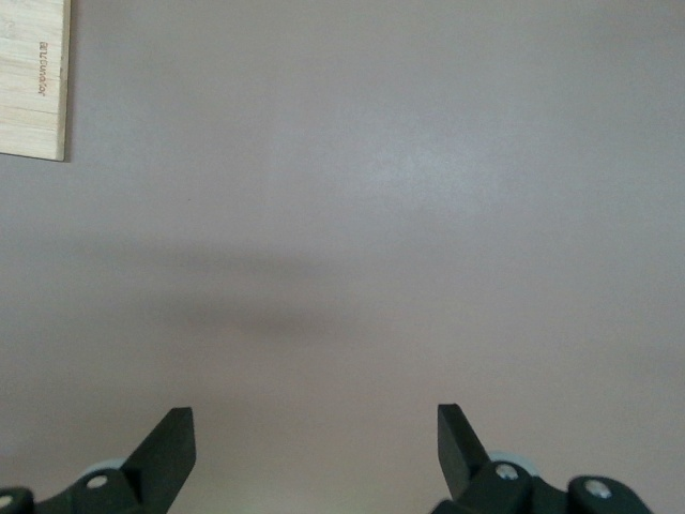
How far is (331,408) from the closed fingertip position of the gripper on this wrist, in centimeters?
51.2

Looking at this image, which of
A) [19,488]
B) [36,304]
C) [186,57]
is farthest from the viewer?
[36,304]

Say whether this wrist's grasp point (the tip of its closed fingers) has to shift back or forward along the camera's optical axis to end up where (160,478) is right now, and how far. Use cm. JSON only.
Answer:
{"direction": "back", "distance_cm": 4.2}

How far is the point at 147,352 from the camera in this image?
24.94 inches

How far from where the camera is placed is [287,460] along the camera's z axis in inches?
25.87

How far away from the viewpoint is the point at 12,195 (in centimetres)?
60.1

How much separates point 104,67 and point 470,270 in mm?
600

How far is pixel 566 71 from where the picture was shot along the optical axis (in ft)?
1.896

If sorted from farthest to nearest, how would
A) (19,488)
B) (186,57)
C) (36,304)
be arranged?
(36,304) > (186,57) > (19,488)

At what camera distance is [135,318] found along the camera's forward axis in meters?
0.626

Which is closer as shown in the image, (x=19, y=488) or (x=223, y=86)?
(x=19, y=488)

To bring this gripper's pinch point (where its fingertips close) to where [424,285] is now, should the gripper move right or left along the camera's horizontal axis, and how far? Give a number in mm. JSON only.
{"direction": "right", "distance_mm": 129}

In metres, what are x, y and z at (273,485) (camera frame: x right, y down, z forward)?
(-0.115, 0.366, 0.663)

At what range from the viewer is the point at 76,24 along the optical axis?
1.871ft

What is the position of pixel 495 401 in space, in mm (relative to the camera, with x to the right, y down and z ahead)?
(234, 222, 644)

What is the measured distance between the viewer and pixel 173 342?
0.631 m

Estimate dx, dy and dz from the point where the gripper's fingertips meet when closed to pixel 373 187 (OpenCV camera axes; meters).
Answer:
(0.051, -0.162, 0.437)

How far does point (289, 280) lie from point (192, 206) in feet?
0.585

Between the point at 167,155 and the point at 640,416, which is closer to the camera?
the point at 167,155

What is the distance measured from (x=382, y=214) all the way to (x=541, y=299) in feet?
0.892

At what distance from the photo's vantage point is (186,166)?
0.596m

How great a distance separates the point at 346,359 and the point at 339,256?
159 millimetres

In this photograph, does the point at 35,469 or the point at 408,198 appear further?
the point at 35,469

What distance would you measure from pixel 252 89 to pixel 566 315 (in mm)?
571

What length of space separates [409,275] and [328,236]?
0.440ft

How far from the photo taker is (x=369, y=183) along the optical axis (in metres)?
0.599

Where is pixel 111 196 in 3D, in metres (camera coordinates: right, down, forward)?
(-0.341, -0.091, 0.602)
